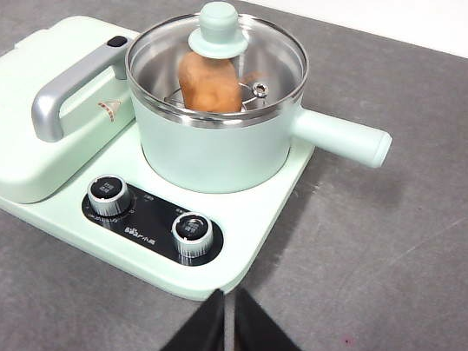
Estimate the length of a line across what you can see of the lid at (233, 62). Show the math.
Actual span: about 15.6 cm
Opposite edges: (135, 96), (297, 41)
Span in pixels = sqrt((297 - 135)^2 + (96 - 41)^2) = 171 px
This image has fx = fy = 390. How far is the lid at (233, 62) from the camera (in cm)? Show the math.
Distance = focal length * actual span / span in pixels = 390 * 15.6 / 171 = 35.6 cm
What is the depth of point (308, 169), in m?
0.47
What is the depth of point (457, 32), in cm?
63.3
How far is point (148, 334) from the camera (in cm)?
34.2
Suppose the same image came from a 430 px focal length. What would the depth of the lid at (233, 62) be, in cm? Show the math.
Distance = focal length * actual span / span in pixels = 430 * 15.6 / 171 = 39.2 cm
